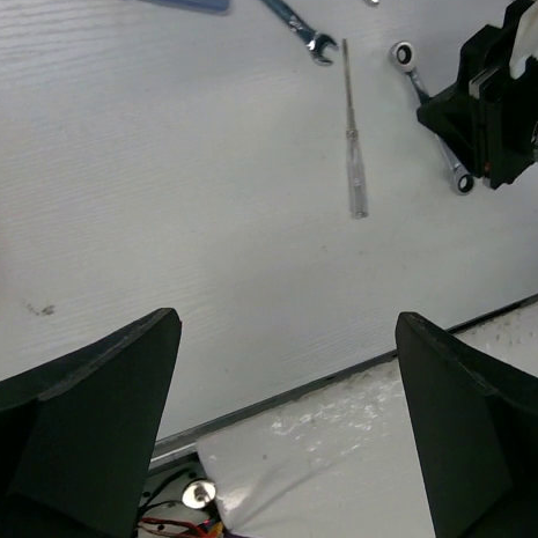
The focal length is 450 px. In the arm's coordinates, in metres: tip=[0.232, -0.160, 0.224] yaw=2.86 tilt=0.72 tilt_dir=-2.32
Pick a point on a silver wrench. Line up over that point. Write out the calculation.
Silver wrench: at (317, 41)
Going straight down, the gripper lands at: (194, 223)
Gap right in the image ≈ 0.094 m
Gap up in the image ≈ 0.130 m
Image right, in the arm's axes = (cos(yaw), sin(yaw)) = (cos(2.86), sin(2.86)) = (-0.961, 0.278)
Image up, in the arm's axes = (-sin(yaw), cos(yaw)) = (-0.278, -0.961)
Move = gap right × image right + gap up × image up = 0.094 × (-0.961, 0.278) + 0.130 × (-0.278, -0.961) = (-0.126, -0.099) m
New position = tip + move = (0.232, -0.160) + (-0.126, -0.099) = (0.106, -0.259) m
Distance to move = √((-0.126)² + (-0.099)²) = 0.160 m
Lined up to begin with (within 0.02 m)? 0.160 ≥ 0.02, so no
